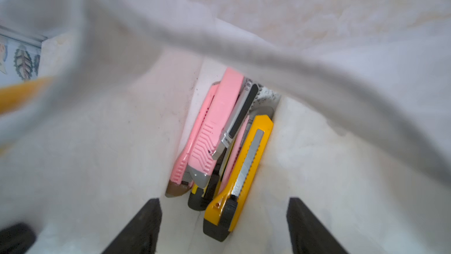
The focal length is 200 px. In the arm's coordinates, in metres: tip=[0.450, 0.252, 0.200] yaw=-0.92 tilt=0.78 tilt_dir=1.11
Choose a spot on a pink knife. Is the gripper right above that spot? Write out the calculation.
Pink knife: at (210, 131)
Going straight down, the gripper lands at: (280, 173)
Gap right in the picture: about -0.076 m
Gap up in the picture: about 0.049 m
Picture right, in the arm's axes = (cos(yaw), sin(yaw)) = (cos(-0.92), sin(-0.92)) = (0.606, -0.796)
Picture up, in the arm's axes = (-sin(yaw), cos(yaw)) = (0.796, 0.606)
Move = gap right * picture right + gap up * picture up = -0.076 * (0.606, -0.796) + 0.049 * (0.796, 0.606) = (-0.007, 0.090) m
New position = tip + move = (0.450, 0.252) + (-0.007, 0.090) = (0.443, 0.342) m
Distance to move = sqrt((-0.007)^2 + 0.090^2) = 0.090 m
Lined up (within 0.02 m)? 0.090 >= 0.02, so no
